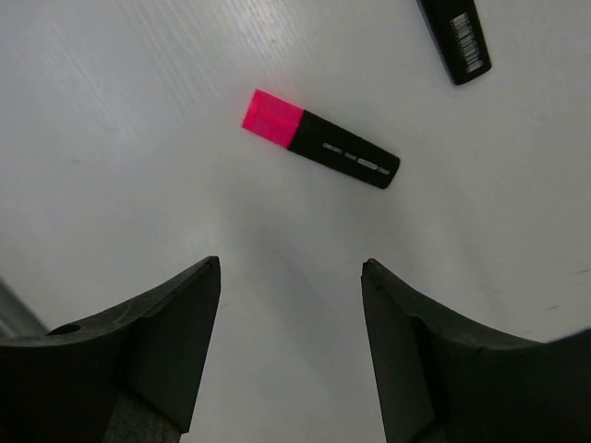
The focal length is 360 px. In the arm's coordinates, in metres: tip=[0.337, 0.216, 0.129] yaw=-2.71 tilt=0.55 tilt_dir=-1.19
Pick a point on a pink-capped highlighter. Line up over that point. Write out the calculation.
Pink-capped highlighter: pixel (273, 119)
Where the gripper would land: (292, 195)
Error right in the image ≈ -0.011 m
Error up in the image ≈ 0.053 m
Image right, in the arm's axes = (cos(yaw), sin(yaw)) = (cos(-2.71), sin(-2.71)) = (-0.908, -0.418)
Image up, in the arm's axes = (-sin(yaw), cos(yaw)) = (0.418, -0.908)
Move = error right × image right + error up × image up = -0.011 × (-0.908, -0.418) + 0.053 × (0.418, -0.908) = (0.032, -0.044) m
New position = tip + move = (0.337, 0.216) + (0.032, -0.044) = (0.369, 0.172) m
Length of the move = √(0.032² + (-0.044)²) = 0.054 m
Already lined up (within 0.02 m)? 0.054 ≥ 0.02, so no
